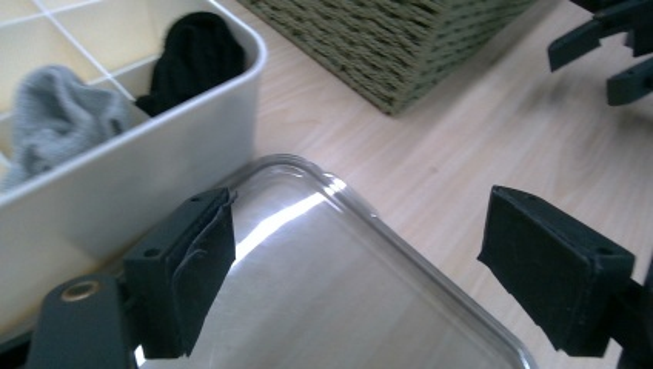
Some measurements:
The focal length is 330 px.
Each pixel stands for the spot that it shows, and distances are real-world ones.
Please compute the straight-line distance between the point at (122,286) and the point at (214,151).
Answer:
The distance separating the point at (122,286) and the point at (214,151) is roughly 0.114 m.
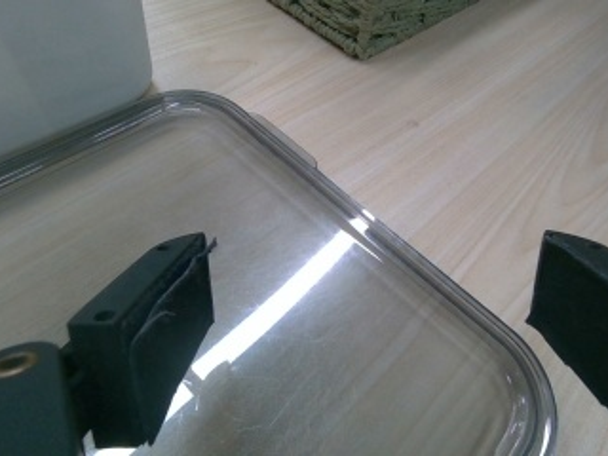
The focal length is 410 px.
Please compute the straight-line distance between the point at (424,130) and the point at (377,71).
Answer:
The distance separating the point at (424,130) and the point at (377,71) is roughly 0.050 m.
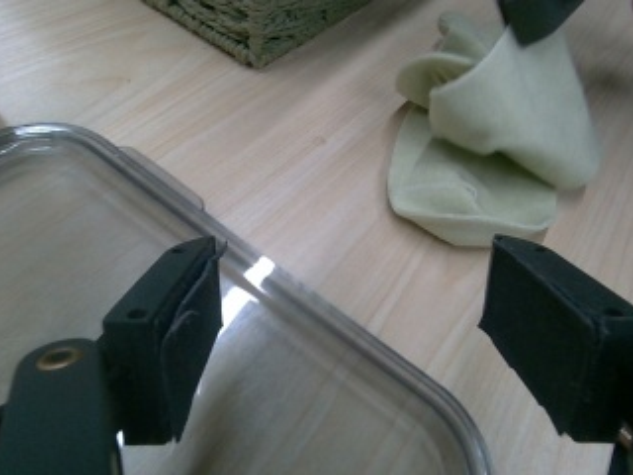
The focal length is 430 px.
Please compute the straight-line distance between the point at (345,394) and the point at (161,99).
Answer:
The distance separating the point at (345,394) and the point at (161,99) is roughly 0.145 m.
